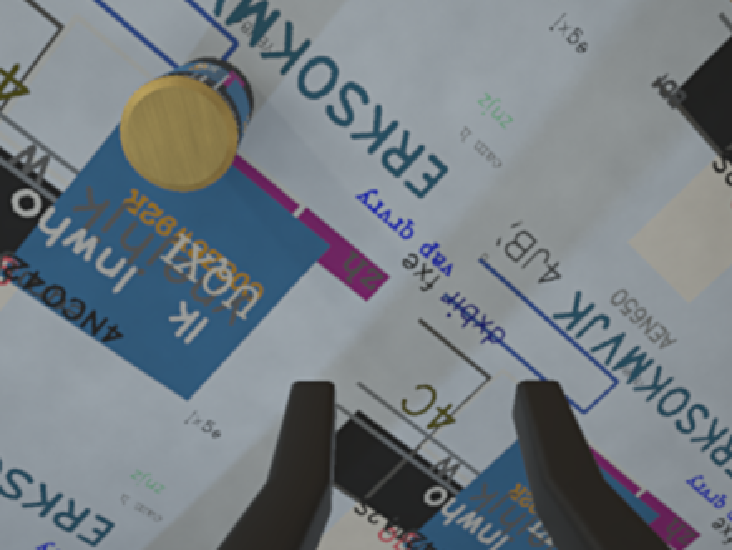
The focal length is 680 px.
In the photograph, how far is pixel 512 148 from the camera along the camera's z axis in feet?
1.514

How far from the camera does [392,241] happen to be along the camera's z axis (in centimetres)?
47.8

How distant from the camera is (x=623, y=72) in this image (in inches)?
17.69

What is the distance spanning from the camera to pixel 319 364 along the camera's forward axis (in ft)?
1.669

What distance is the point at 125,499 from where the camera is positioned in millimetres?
536

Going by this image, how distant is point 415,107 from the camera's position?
1.460 feet

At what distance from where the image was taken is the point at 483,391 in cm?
53.1

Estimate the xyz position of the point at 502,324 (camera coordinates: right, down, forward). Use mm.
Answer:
(102, 37, 511)

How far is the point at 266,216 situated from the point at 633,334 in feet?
0.965

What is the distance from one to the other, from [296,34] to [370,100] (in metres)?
0.063

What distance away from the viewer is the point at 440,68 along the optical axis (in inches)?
17.22

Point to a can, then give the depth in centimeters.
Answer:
(188, 123), 30.5 centimeters

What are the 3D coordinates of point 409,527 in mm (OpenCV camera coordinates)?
(36, 211, 573)
